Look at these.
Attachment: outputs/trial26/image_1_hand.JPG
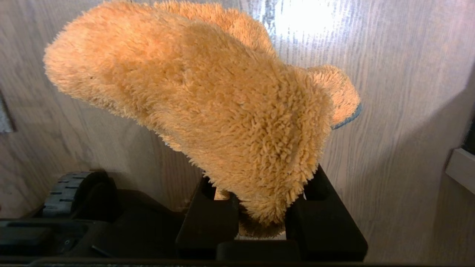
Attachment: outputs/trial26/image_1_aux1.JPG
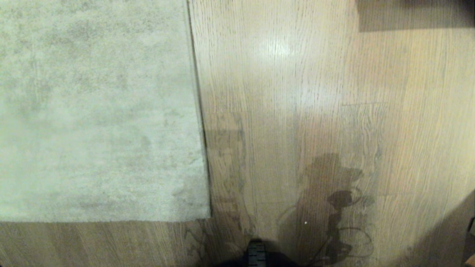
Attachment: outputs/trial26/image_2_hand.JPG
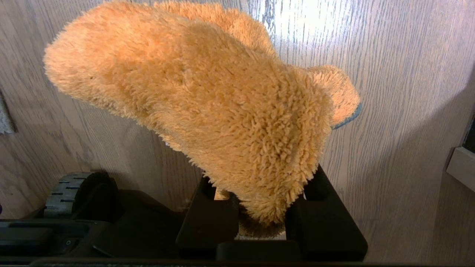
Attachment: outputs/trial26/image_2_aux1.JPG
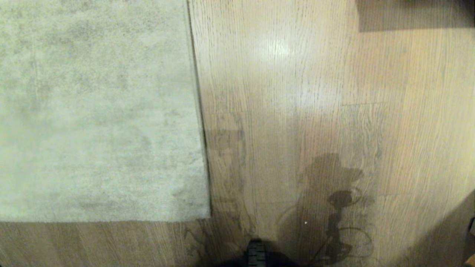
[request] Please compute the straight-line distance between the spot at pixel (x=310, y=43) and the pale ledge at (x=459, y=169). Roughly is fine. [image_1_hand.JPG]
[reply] 16in
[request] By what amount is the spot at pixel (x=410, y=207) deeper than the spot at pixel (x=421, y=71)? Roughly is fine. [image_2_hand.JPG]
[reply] 5in
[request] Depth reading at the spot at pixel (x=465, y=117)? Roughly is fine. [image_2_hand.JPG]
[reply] 18in
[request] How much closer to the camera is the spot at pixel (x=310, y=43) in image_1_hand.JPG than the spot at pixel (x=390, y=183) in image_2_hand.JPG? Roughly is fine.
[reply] 4in
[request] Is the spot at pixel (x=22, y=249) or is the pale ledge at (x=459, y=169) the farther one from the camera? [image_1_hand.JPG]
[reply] The pale ledge at (x=459, y=169)
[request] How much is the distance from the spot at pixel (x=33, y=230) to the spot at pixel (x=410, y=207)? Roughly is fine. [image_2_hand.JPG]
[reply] 29in
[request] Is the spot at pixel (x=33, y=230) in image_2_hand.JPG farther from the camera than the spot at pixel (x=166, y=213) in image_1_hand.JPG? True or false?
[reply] False
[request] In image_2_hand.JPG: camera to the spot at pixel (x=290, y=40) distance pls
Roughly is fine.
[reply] 16in
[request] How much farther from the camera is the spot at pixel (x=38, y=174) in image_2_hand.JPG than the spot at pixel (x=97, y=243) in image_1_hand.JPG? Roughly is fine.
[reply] 8in
